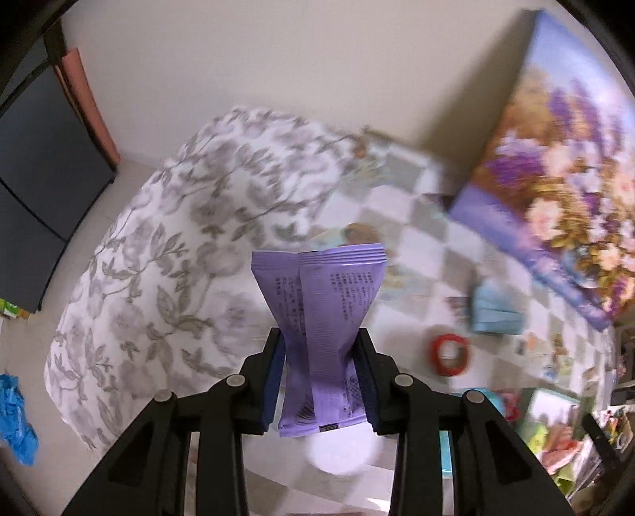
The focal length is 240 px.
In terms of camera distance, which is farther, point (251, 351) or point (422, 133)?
point (422, 133)

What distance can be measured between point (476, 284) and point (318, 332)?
0.306 meters

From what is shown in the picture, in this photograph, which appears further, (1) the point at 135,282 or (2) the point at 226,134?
(2) the point at 226,134

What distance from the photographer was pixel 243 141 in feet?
1.231

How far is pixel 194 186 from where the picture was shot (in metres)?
0.332

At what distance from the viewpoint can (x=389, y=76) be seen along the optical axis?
284mm

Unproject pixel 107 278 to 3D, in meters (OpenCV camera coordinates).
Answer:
(-0.315, 0.009, 0.267)

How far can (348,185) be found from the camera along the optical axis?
34.6 centimetres

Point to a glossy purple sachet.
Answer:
[321,317]

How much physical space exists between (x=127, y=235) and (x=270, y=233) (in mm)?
239

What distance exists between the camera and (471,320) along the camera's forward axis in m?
0.280

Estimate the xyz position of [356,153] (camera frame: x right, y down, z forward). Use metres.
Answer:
(0.068, -0.200, 0.372)

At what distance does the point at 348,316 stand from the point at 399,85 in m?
0.391

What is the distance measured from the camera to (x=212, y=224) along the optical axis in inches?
12.13

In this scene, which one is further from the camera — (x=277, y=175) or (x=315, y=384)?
(x=277, y=175)

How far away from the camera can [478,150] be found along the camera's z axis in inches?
12.63

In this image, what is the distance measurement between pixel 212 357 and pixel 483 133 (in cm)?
52.1

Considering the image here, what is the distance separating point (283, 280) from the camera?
0.365ft
